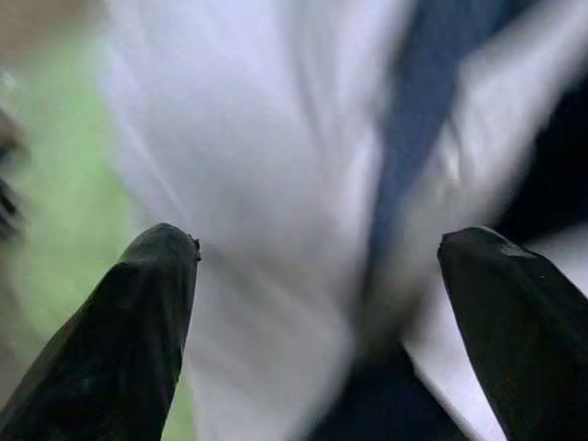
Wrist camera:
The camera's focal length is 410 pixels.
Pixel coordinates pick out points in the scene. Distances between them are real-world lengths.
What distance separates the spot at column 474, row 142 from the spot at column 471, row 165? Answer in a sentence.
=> The distance of the spot at column 474, row 142 from the spot at column 471, row 165 is about 1.4 centimetres.
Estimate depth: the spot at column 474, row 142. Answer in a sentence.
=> From the lens, the spot at column 474, row 142 is about 21.6 centimetres away.
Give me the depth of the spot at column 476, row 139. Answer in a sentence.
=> Along the camera's viewing axis, the spot at column 476, row 139 is 21.5 centimetres out.
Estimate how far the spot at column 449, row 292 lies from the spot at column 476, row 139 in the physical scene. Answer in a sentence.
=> Measured point to point, the spot at column 476, row 139 and the spot at column 449, row 292 are 14.2 centimetres apart.
